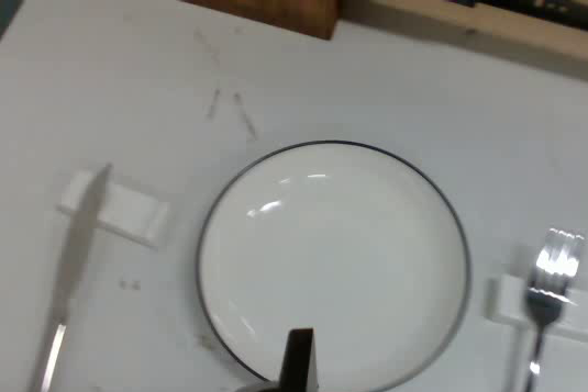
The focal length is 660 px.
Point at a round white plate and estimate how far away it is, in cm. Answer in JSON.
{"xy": [333, 269], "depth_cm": 46.8}
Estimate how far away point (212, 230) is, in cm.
44.4
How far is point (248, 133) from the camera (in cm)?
50.7
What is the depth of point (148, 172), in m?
0.492
